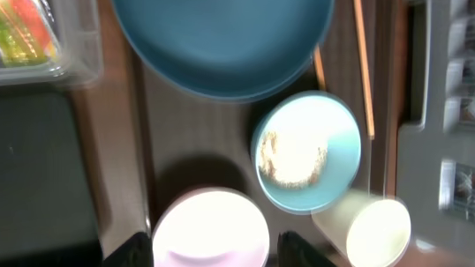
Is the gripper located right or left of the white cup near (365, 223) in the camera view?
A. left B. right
A

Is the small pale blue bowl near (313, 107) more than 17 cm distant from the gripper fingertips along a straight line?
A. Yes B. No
A

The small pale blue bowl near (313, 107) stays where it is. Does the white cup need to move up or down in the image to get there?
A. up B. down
A

